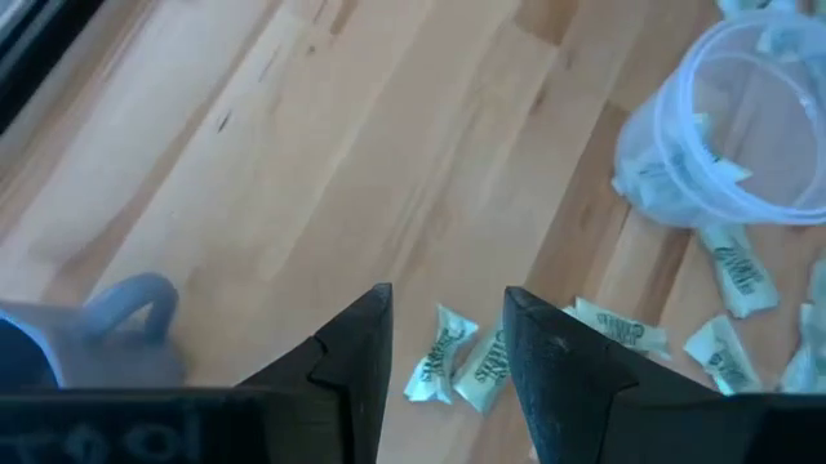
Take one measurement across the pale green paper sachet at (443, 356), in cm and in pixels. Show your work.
True span ~ 5.0 cm
Edges: (426, 400), (460, 316)
Span in pixels = sqrt((460 - 426)**2 + (400 - 316)**2) = 91 px
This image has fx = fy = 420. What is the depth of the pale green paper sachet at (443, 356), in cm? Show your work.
Distance = focal length * true span / span in pixels = 420 * 5.0 / 91 = 23.1 cm
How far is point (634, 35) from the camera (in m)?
0.29
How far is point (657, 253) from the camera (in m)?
0.27
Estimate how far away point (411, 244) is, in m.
0.25
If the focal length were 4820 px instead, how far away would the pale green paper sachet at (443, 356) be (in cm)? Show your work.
Distance = focal length * true span / span in pixels = 4820 * 5.0 / 91 = 264.8 cm
